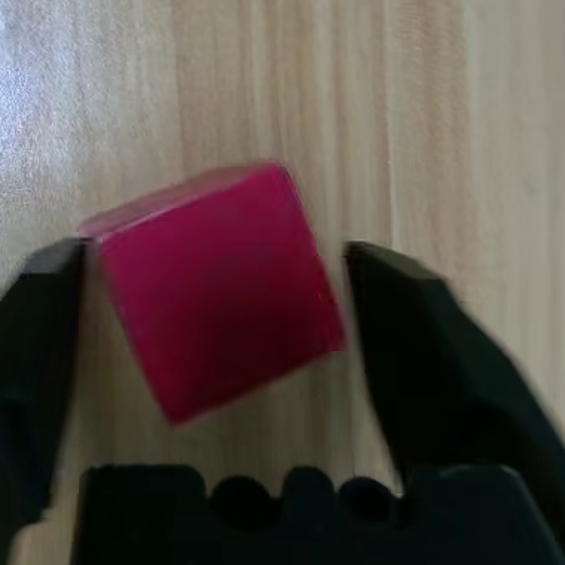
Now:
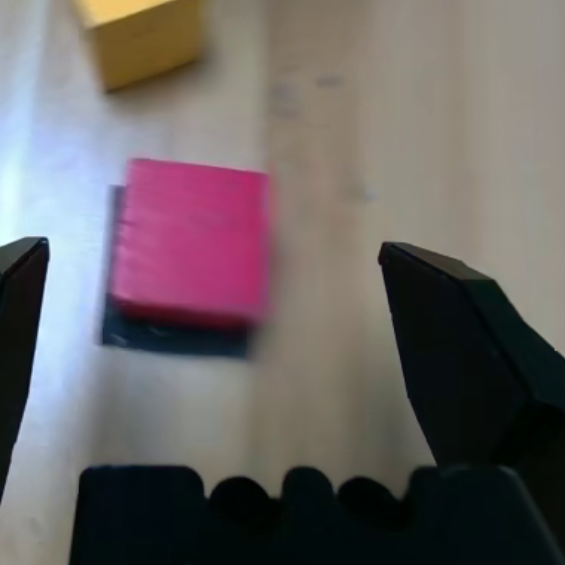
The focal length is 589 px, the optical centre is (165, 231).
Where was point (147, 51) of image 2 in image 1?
out of view
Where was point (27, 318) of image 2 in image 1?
on the gripper
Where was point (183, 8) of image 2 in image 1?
out of view
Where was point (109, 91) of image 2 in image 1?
out of view
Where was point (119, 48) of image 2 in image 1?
out of view
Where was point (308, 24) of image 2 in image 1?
out of view
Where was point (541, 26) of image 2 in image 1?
out of view
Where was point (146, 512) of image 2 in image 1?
on the gripper
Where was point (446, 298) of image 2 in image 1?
on the gripper
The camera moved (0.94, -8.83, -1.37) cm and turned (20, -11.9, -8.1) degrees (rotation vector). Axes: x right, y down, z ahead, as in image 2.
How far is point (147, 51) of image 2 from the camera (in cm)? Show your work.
Same point in image 1: out of view, so can't triangulate
Depth by eye ≈ 19.5 cm
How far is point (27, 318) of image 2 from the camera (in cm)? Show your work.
Same point in image 1: it moves with the camera, so can't triangulate
Depth by eye ≈ 11.1 cm
